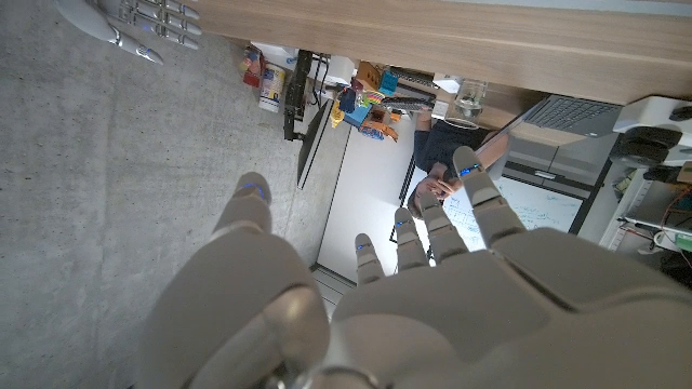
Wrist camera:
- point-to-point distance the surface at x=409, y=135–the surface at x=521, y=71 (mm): 1844
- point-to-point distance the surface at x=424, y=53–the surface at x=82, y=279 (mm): 1320
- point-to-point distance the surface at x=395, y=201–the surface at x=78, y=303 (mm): 2081
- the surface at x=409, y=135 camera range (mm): 2252
